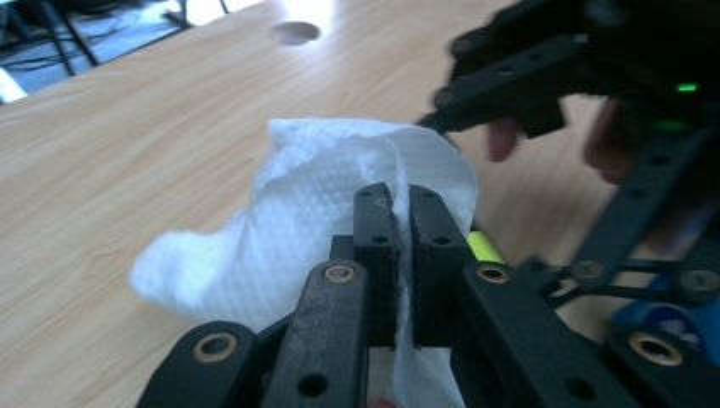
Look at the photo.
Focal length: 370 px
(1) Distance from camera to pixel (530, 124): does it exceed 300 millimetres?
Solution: Nope.
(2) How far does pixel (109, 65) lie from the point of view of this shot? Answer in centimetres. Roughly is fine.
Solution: Pixel (109, 65) sits about 32 centimetres away.
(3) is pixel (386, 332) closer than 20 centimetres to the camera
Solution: Yep.
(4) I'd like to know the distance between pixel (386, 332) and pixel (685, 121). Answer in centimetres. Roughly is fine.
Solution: That's roughly 10 centimetres.
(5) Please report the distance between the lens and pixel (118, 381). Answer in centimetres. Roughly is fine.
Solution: Somewhere near 16 centimetres.
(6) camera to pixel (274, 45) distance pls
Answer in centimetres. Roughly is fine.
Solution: The depth is 34 centimetres.
